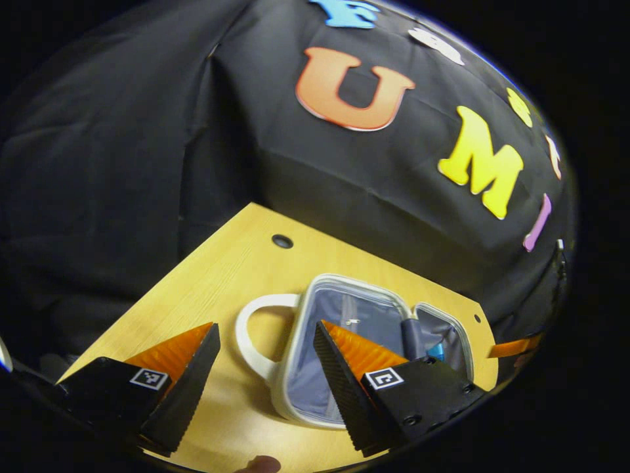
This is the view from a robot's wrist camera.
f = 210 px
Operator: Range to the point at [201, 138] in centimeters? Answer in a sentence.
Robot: From the viewpoint of this photo, the point at [201, 138] is 43.6 centimetres away.
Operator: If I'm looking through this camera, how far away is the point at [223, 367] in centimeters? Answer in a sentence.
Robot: The z-distance from the camera to the point at [223, 367] is 16.8 centimetres.
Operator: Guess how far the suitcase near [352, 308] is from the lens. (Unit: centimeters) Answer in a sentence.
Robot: The suitcase near [352, 308] has a depth from the camera of 29.7 centimetres.
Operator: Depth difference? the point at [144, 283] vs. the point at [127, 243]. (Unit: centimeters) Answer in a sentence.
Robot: The distance from the camera to the point at [144, 283] minus the distance to the point at [127, 243] comes out to 9.6 centimetres.
